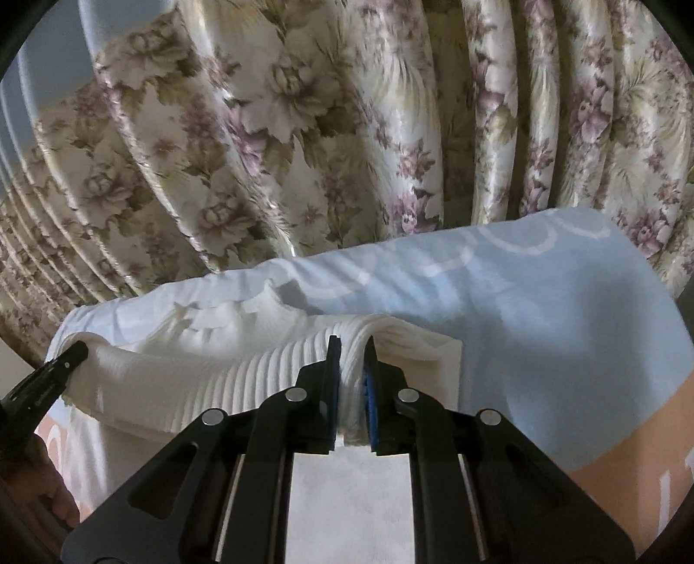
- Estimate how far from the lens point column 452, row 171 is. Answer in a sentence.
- Measured from the camera, point column 452, row 171 is 42.2 centimeters away.
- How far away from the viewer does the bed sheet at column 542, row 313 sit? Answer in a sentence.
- In camera coordinates, the bed sheet at column 542, row 313 has a depth of 16.8 centimeters.
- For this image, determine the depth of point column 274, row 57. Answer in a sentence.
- Looking through the camera, point column 274, row 57 is about 24.9 centimeters away.
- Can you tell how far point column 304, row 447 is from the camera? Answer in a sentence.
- Point column 304, row 447 appears at a camera distance of 6.5 centimeters.
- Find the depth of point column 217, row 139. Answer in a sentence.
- Measured from the camera, point column 217, row 139 is 39.8 centimeters away.
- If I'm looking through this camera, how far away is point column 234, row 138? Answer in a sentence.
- The camera is separated from point column 234, row 138 by 29.8 centimeters.
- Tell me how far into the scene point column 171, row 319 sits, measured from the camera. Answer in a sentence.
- The z-distance from the camera to point column 171, row 319 is 24.3 centimeters.
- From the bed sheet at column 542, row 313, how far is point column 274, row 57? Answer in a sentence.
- Taking depth into account, the bed sheet at column 542, row 313 and point column 274, row 57 are 40.6 centimeters apart.
